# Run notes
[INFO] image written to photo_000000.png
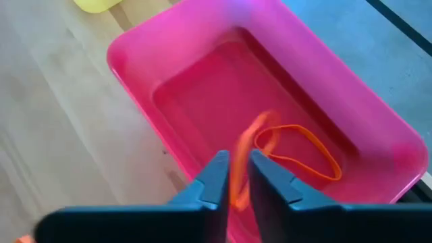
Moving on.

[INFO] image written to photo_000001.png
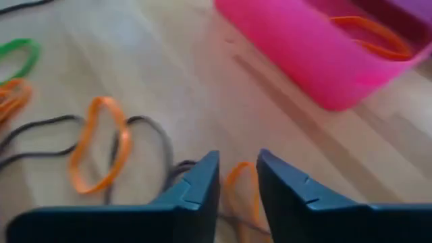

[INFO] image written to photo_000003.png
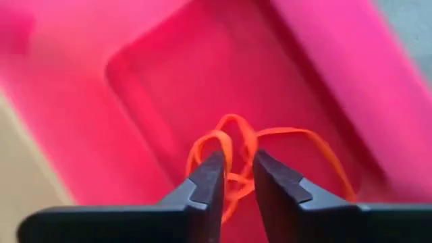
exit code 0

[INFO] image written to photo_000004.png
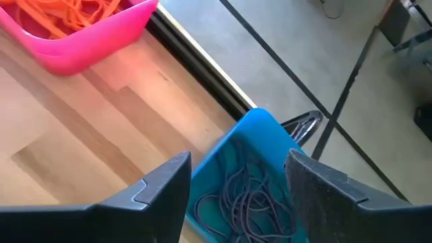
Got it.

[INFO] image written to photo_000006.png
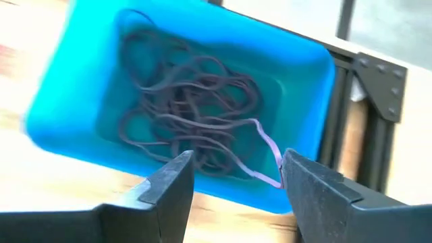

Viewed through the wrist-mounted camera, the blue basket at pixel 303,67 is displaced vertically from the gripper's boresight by 3.3 centimetres up.
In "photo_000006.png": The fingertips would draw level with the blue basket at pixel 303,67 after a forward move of 9.7 centimetres.
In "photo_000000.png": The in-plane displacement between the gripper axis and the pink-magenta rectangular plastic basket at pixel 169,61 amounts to 5.5 centimetres to the left and 3.8 centimetres up.
